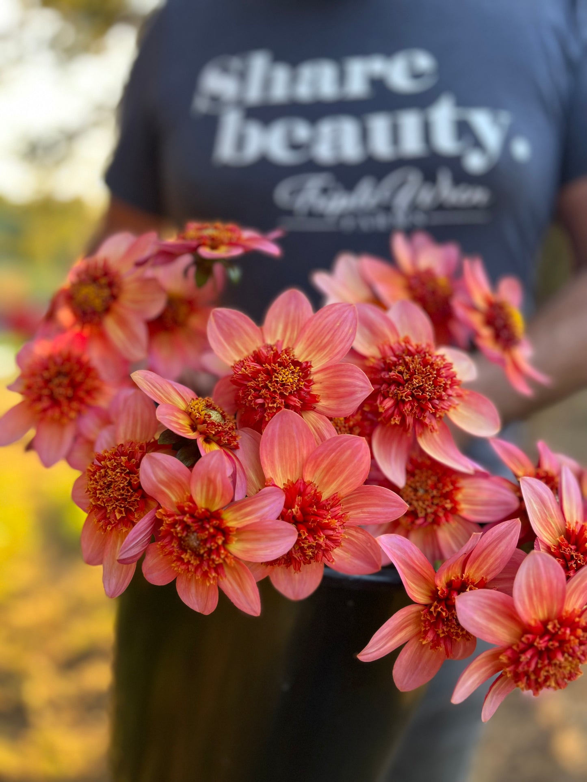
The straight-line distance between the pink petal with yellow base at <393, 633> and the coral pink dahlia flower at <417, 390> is 0.116 m.
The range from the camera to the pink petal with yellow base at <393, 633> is 0.421 m.
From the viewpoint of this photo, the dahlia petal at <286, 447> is 0.404 m away.
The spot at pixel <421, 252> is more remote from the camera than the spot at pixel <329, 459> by 0.216 m.
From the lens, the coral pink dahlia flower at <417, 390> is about 0.442 m away.
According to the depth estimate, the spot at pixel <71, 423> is 0.495 m from the camera.
